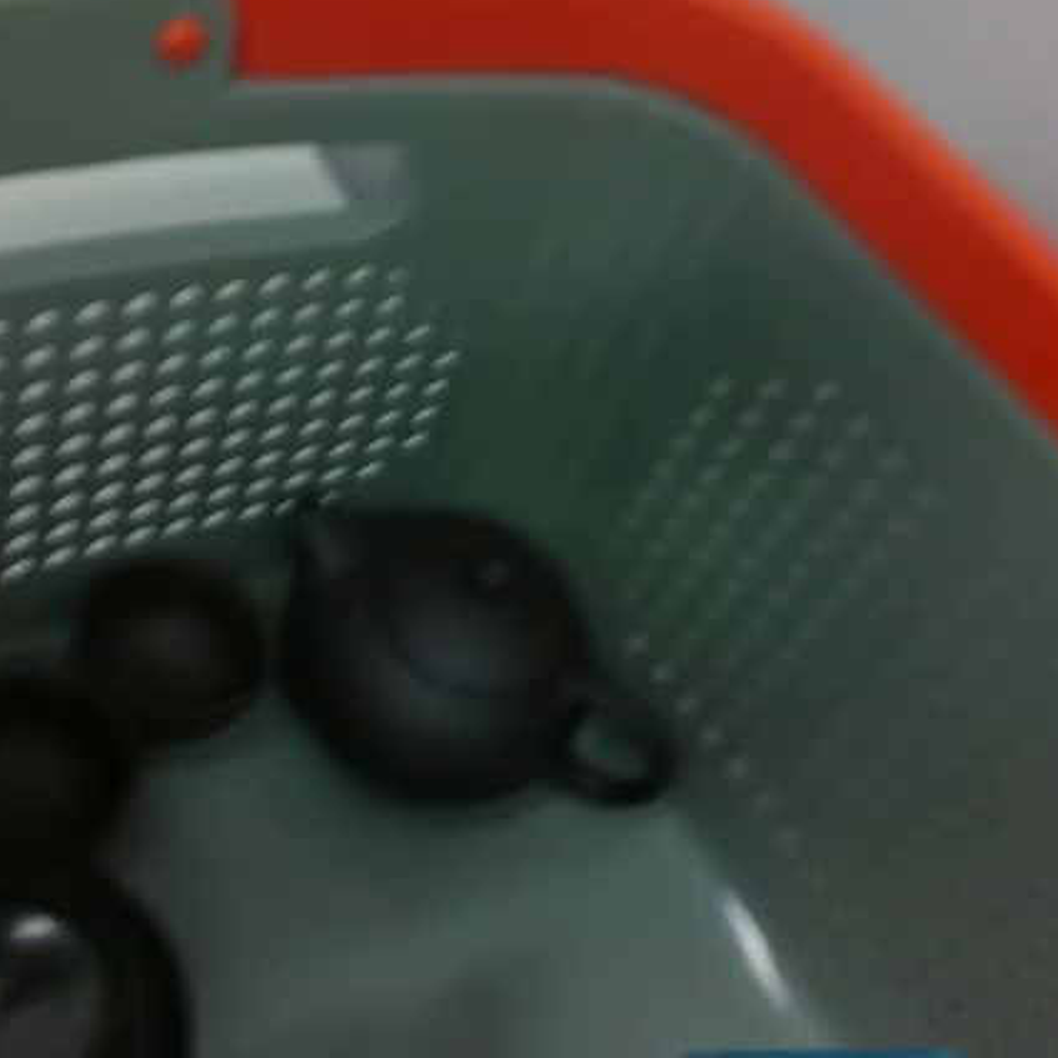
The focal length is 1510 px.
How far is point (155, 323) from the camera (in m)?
0.320
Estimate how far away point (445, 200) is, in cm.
33.1
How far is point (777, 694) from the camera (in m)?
0.366
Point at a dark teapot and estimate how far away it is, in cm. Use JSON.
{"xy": [435, 635], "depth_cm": 36.8}
